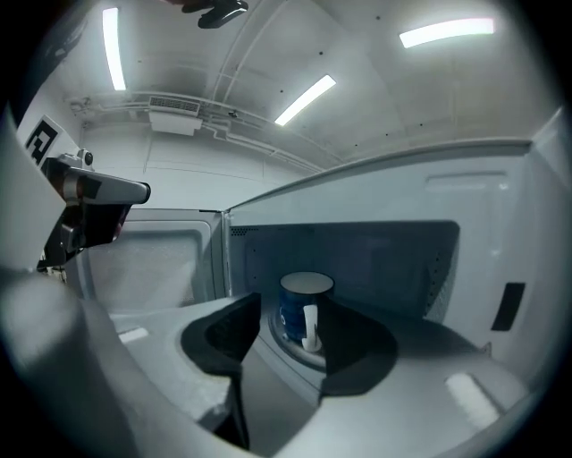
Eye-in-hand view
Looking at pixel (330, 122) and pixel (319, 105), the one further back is pixel (330, 122).
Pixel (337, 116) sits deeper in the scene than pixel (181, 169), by 0.51 m.
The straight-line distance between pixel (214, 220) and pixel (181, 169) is 3.12 m.
